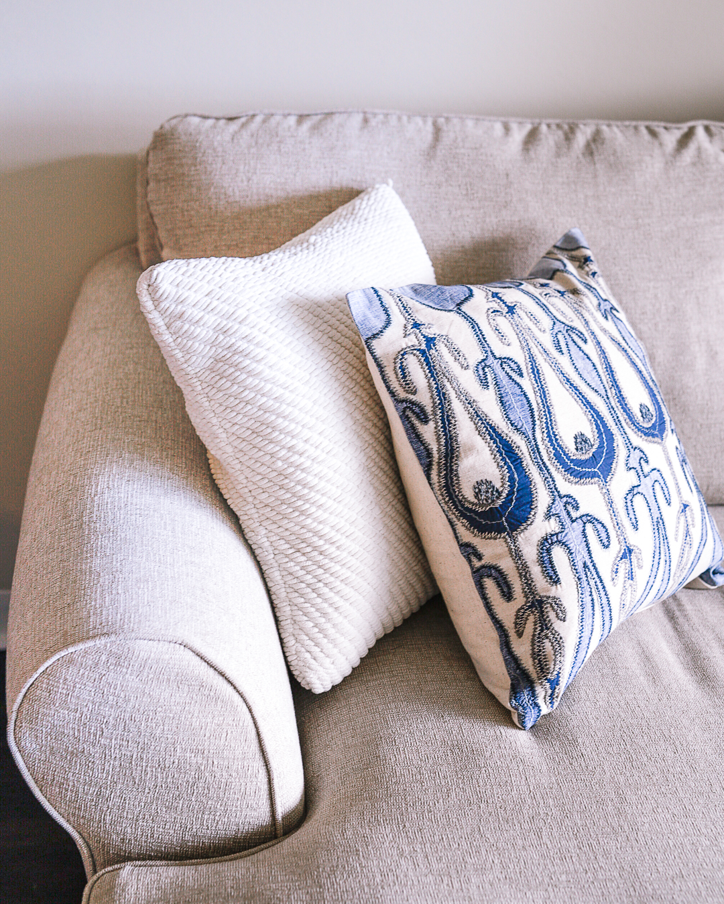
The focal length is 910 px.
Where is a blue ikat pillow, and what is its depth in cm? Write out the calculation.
Pixel: (535, 465)
Edges: (480, 287), (589, 653)
Span in pixels = sqrt((589 - 480)^2 + (653 - 287)^2) = 382 px
Real span: about 40.6 cm
Depth = focal length * real span / span in pixels = 910 * 40.6 / 382 = 96.7 cm
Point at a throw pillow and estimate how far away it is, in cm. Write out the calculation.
Pixel: (305, 424)
Edges: (275, 250), (344, 673)
Span in pixels = sqrt((344 - 275)^2 + (673 - 250)^2) = 429 px
Real span: about 45.4 cm
Depth = focal length * real span / span in pixels = 910 * 45.4 / 429 = 96.3 cm
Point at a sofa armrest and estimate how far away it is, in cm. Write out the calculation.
Pixel: (143, 618)
Edges: (93, 269), (179, 857)
Span in pixels = sqrt((179 - 93)^2 + (857 - 269)^2) = 594 px
Real span: about 55.0 cm
Depth = focal length * real span / span in pixels = 910 * 55.0 / 594 = 84.3 cm
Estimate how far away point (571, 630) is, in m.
0.920
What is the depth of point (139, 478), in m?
0.936
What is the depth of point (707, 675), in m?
1.044
